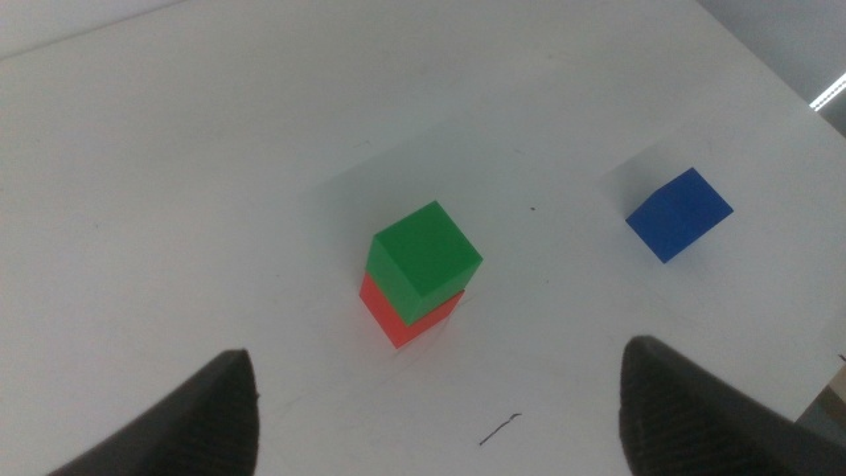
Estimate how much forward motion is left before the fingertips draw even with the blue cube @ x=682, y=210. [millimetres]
Roughly 363 millimetres ahead of the tips.

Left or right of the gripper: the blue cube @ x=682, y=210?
The blue cube @ x=682, y=210? right.

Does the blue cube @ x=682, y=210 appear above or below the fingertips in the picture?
The blue cube @ x=682, y=210 appears above the fingertips in the picture.

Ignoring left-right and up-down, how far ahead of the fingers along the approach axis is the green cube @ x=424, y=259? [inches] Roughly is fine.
I'd say 9 inches.

